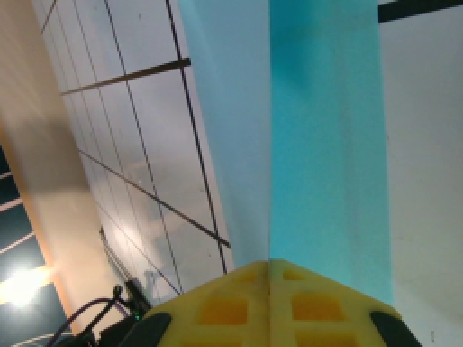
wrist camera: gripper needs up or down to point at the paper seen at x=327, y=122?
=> Up
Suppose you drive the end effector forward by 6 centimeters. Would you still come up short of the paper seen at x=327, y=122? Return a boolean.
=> False
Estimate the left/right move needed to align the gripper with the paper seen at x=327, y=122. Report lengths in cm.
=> Right by 1.8 centimeters
